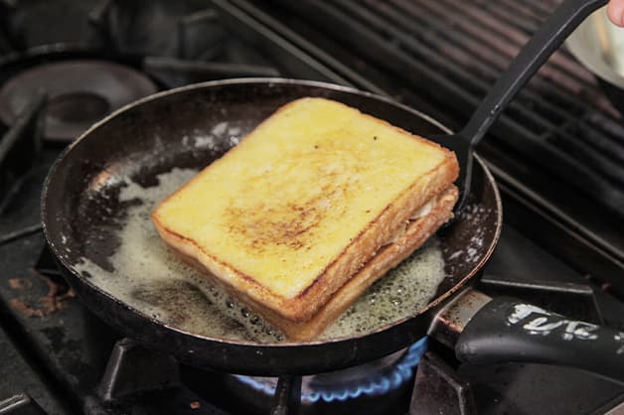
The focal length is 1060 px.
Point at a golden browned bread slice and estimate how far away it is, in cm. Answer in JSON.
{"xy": [304, 203], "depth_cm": 53.3}
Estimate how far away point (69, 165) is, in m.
0.57
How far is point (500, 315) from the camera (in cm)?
46.3
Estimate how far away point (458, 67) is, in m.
0.70
